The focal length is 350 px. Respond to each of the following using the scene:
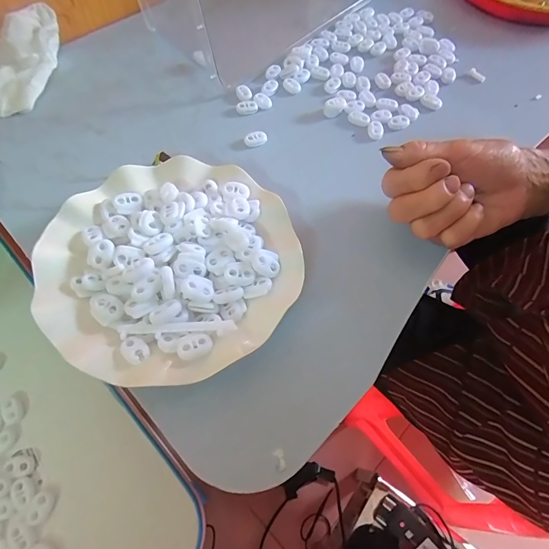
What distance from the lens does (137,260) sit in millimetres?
243

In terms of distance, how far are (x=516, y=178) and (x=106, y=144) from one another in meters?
0.355

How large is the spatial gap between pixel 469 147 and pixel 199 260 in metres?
0.209

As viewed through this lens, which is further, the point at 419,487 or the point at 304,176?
the point at 419,487

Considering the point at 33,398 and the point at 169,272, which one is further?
the point at 33,398

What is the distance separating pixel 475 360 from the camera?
0.384 m

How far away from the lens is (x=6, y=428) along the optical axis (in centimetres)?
28.1

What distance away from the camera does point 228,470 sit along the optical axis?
0.686 feet

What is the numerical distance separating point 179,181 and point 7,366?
0.222 metres

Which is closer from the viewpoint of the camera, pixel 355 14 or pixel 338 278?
pixel 338 278

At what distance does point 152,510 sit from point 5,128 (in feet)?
1.217

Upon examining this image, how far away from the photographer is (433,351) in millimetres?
415

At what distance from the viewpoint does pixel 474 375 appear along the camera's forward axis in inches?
14.91

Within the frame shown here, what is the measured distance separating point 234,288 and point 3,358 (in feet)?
0.752

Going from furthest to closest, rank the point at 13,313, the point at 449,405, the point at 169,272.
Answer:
the point at 449,405, the point at 13,313, the point at 169,272

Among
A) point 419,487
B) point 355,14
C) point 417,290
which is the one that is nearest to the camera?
point 417,290

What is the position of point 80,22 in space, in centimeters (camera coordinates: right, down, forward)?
(-22.9, -29.7, 41.5)

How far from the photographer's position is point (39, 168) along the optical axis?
0.319 meters

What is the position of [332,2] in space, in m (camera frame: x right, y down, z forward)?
(0.075, -0.357, 0.460)

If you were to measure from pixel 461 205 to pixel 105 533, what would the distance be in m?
0.349

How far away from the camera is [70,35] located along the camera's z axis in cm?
41.5

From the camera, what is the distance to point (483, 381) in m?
0.372

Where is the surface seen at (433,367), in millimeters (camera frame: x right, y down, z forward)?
(183, 108, 405)
